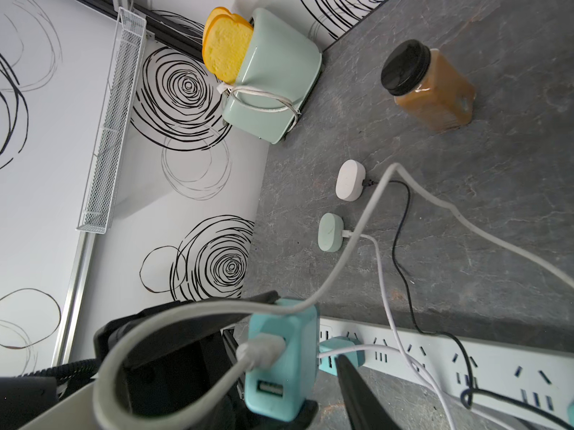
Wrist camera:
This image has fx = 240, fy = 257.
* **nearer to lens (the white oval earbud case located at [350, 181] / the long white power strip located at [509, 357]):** long white power strip
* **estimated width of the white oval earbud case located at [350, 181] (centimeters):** 5
